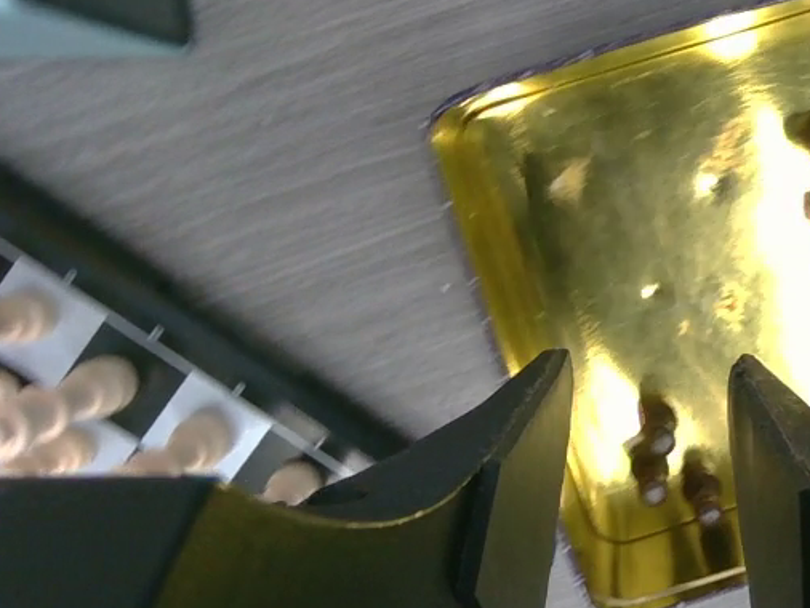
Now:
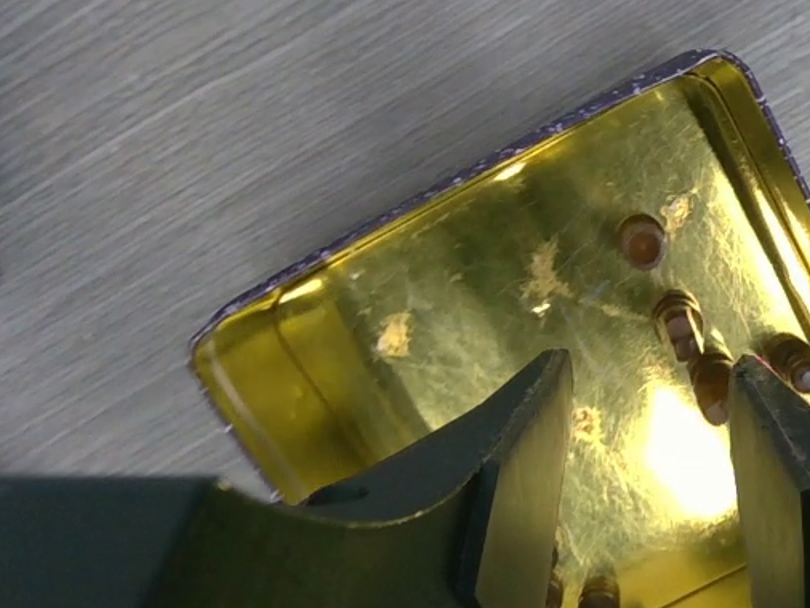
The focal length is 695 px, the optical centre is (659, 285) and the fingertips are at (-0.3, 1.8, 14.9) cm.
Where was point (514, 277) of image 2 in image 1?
[698, 146]
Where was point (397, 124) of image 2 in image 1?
out of view
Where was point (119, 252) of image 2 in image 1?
[317, 45]
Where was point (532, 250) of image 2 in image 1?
[721, 123]
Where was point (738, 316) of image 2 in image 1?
out of view
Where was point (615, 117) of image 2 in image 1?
out of view
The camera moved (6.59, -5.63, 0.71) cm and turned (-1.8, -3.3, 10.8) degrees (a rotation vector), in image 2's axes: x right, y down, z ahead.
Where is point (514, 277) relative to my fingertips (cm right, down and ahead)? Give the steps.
In image 1: (698, 146)
Lens distortion: small
Without the rotation = (698, 146) rotated by (1.8, 3.3, -10.8) degrees = (709, 114)
Disparity in x = 709 - 514 = 195 px
Pixels from centre = 709 - 659 = 50 px
Depth = (focal length · move right - pixels from centre · move ahead) / disparity = (695 · 6.59 - 50 · 0.71) / 195 = (4580.05 - 35.5) / 195 = 4544.55 / 195 = 23.3 cm
Right of the camera = (x - centre x) · depth / focal length = (514 - 659) · 23.3 / 695 = -4.9 cm
Down from the camera = (y - centre y) · depth / focal length = (277 - 285) · 23.3 / 695 = -0.3 cm
From the fingertips = (right, down, depth) - fingertips = (-4.9, -0.3, 23.3) - (-0.3, 1.8, 14.9) = (-4.6, -2.1, 8.4) cm
Between the fingers? no
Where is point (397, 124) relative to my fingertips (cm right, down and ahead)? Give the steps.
In image 1: out of view, so can't triangulate
Depth by eye ≈ 22.8 cm
Right of the camera = (x - centre x) · depth / focal length = (397 - 659) · 22.8 / 695 = -8.6 cm
Down from the camera = (y - centre y) · depth / focal length = (124 - 285) · 22.8 / 695 = -5.3 cm
From the fingertips = (right, down, depth) - fingertips = (-8.6, -5.3, 22.8) - (-0.3, 1.8, 14.9) = (-8.3, -7.1, 7.9) cm
Between the fingers? no
